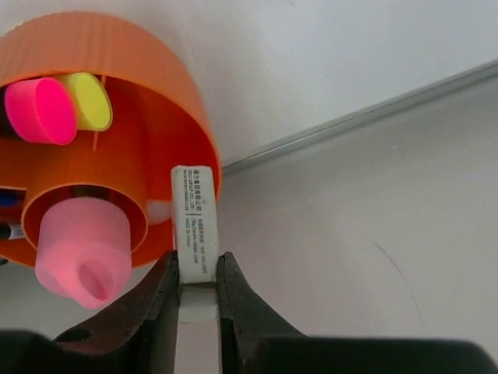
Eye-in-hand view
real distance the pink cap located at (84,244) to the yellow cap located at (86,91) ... 6.4 centimeters
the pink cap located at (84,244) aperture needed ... 4.0 centimeters
